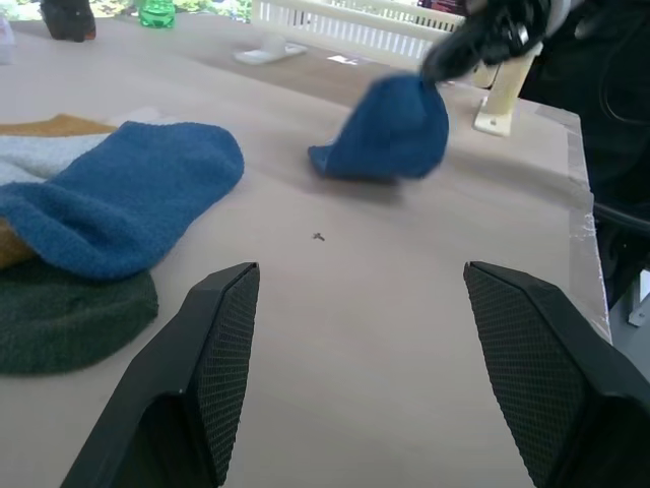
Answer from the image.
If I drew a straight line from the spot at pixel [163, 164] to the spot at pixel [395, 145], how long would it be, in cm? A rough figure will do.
The distance is about 16cm.
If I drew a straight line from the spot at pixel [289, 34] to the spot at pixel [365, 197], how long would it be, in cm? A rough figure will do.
The distance is about 31cm.
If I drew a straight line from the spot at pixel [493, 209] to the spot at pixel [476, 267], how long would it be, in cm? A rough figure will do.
The distance is about 24cm.
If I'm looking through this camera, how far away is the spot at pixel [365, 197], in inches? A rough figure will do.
It's about 12in away.
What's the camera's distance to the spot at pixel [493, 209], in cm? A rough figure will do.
Close to 32cm.
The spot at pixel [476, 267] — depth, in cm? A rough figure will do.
I'd say 10cm.
